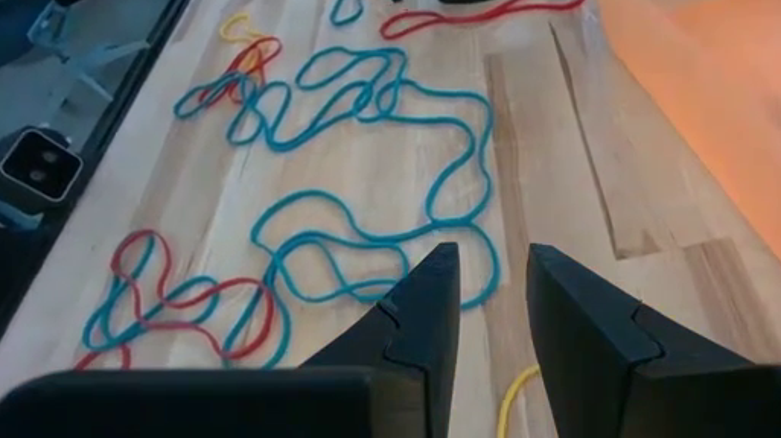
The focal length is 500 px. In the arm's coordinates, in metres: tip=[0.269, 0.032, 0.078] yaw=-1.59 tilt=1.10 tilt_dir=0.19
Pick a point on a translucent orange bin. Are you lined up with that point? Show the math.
Translucent orange bin: at (772, 9)
Spot straight below the gripper: (582, 390)
Error right in the image ≈ 0.125 m
Error up in the image ≈ 0.170 m
Image right, in the arm's axes = (cos(yaw), sin(yaw)) = (cos(-1.59), sin(-1.59)) = (-0.019, -1.000)
Image up, in the arm's axes = (-sin(yaw), cos(yaw)) = (1.000, -0.019)
Move = error right × image right + error up × image up = 0.125 × (-0.019, -1.000) + 0.170 × (1.000, -0.019) = (0.168, -0.128) m
New position = tip + move = (0.269, 0.032) + (0.168, -0.128) = (0.437, -0.096) m
Length of the move = √(0.168² + (-0.128)²) = 0.211 m
Lined up (within 0.02 m)? 0.211 ≥ 0.02, so no
